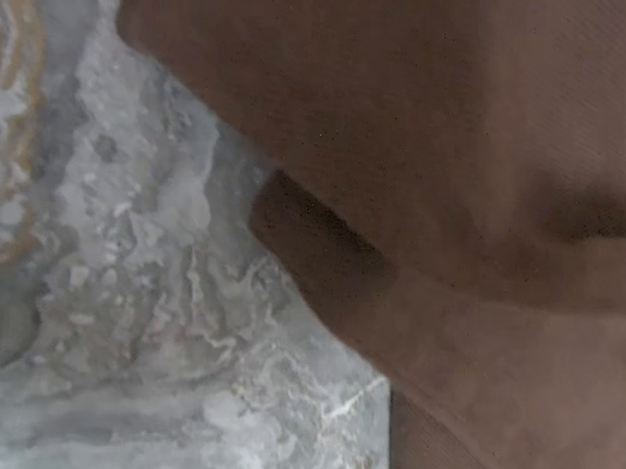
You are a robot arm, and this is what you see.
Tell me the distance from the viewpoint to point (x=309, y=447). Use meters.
0.140
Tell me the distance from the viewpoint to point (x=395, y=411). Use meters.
0.149
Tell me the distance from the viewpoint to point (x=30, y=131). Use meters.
0.103
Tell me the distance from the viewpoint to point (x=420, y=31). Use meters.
0.106
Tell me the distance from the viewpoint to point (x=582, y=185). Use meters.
0.134
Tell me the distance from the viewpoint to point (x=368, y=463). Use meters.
0.150
